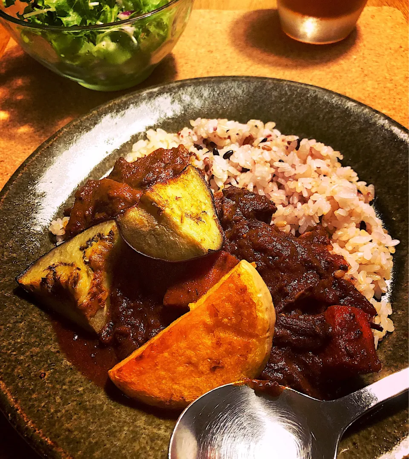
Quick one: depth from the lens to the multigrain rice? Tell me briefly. That's 31.6 centimetres.
